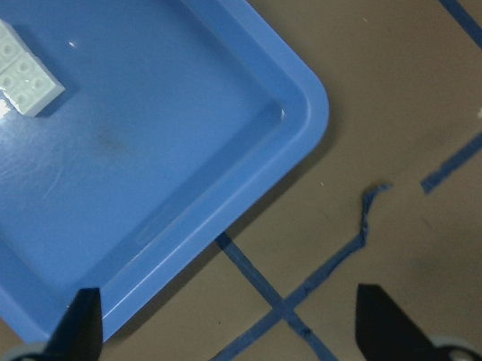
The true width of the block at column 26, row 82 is 0.036 m.
